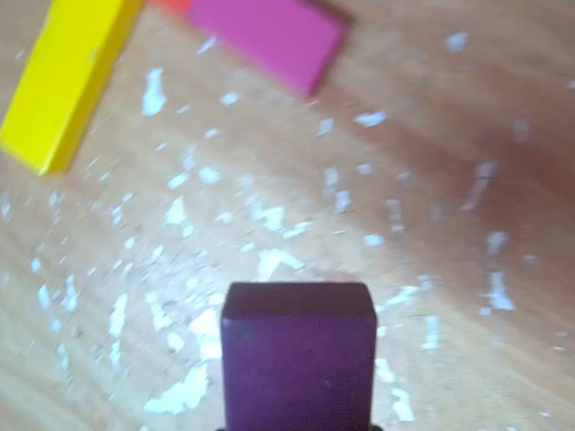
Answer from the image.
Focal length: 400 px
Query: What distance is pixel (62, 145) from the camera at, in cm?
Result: 19.6
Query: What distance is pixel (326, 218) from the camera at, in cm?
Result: 18.5
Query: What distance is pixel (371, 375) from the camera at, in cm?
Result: 7.7
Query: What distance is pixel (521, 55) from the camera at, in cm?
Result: 16.5
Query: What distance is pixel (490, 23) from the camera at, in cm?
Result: 16.7
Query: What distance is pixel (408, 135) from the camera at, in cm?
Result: 17.6
